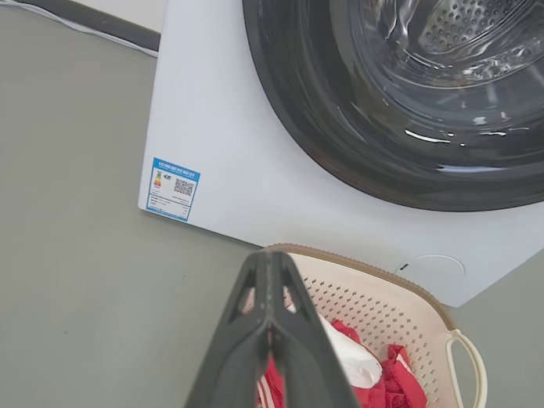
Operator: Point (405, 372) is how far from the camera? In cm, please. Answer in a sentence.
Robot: The distance between the lens and point (405, 372) is 51.6cm.
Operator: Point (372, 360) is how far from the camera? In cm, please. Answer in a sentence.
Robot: The distance between the lens and point (372, 360) is 49.5cm.
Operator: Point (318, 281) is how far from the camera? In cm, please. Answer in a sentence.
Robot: The distance between the lens and point (318, 281) is 57.8cm.
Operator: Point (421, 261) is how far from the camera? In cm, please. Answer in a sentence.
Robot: The distance between the lens and point (421, 261) is 67.0cm.
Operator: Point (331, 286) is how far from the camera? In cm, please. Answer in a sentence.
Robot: The distance between the lens and point (331, 286) is 58.4cm.
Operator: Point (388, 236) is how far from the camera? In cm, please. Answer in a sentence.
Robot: The distance between the lens and point (388, 236) is 64.2cm.
